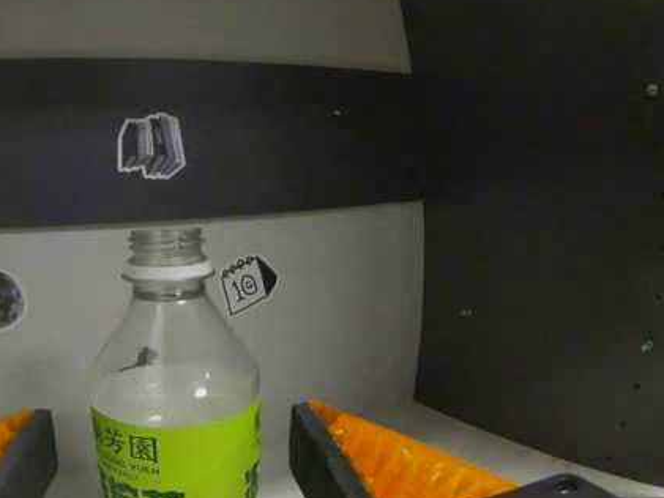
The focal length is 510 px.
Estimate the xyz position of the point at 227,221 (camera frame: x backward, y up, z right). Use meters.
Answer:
(-0.316, 0.020, -0.066)

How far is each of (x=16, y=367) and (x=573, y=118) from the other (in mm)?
384

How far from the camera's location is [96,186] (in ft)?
0.884

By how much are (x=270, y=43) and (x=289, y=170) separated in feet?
0.338

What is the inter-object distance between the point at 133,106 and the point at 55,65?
0.057 metres

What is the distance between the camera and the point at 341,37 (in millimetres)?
355

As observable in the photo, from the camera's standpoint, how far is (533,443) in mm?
332

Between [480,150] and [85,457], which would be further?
[480,150]

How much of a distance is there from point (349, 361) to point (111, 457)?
257mm

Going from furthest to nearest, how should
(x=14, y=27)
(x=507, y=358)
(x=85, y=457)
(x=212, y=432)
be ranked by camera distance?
1. (x=507, y=358)
2. (x=85, y=457)
3. (x=14, y=27)
4. (x=212, y=432)

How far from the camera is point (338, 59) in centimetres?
35.4

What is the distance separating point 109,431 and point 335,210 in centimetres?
24.9

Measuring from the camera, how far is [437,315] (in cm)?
42.2

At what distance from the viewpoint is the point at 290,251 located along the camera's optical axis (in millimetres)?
346

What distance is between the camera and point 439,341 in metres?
0.422

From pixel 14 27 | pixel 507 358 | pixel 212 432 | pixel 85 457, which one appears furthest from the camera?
pixel 507 358

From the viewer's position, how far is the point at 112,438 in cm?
14.8

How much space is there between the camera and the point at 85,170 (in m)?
0.265

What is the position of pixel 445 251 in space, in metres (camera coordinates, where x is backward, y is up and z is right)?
(-0.406, -0.004, 0.093)

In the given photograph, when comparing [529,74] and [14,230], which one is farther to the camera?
[529,74]

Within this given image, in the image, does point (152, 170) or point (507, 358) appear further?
point (507, 358)

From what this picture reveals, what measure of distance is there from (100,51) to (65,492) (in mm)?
339

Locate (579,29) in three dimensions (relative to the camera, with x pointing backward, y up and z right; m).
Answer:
(-0.260, 0.139, 0.166)
